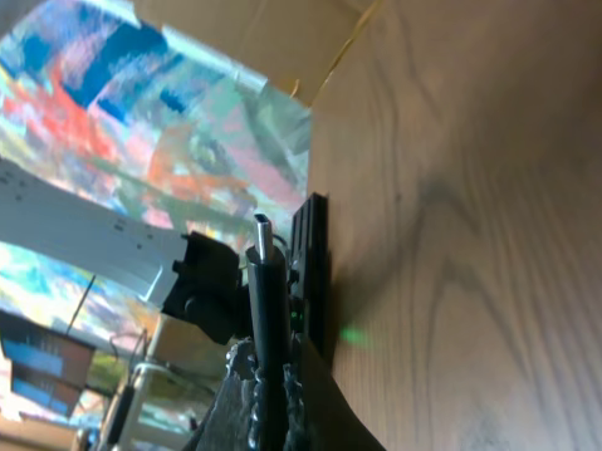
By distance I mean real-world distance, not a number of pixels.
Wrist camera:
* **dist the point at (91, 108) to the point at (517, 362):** 100 centimetres.
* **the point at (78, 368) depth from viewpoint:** 170 centimetres.
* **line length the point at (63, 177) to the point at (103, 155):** 17 centimetres.
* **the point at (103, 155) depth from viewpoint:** 103 centimetres.
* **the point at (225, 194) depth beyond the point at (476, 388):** 85 centimetres.
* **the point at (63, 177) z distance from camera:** 109 centimetres.
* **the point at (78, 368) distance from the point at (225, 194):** 121 centimetres.
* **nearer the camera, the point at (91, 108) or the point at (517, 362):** The point at (517, 362).
